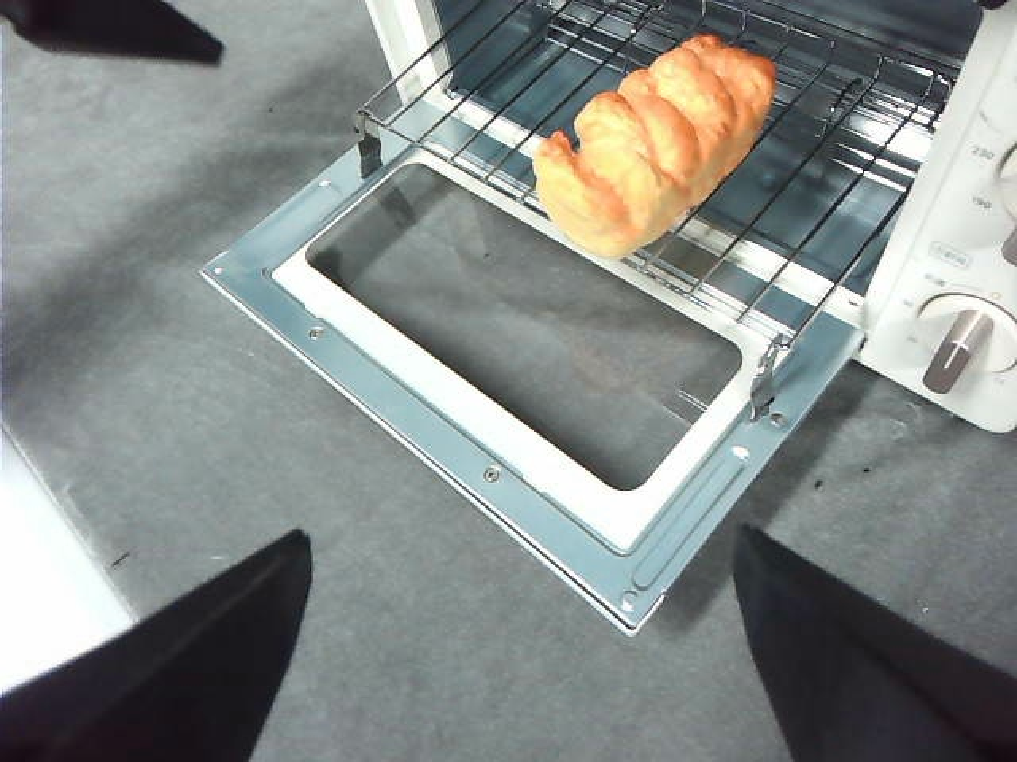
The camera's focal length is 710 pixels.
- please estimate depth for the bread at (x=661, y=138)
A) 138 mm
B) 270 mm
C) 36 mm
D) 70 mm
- B)
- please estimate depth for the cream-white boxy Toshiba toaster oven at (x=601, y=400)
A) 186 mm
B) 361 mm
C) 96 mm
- B)
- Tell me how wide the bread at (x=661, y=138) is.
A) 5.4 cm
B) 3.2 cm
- A)
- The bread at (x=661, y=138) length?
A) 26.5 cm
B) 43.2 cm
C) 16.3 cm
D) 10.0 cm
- D)
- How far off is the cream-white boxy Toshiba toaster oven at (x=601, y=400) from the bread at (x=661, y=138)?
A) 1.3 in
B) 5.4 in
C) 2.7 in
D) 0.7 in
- B)
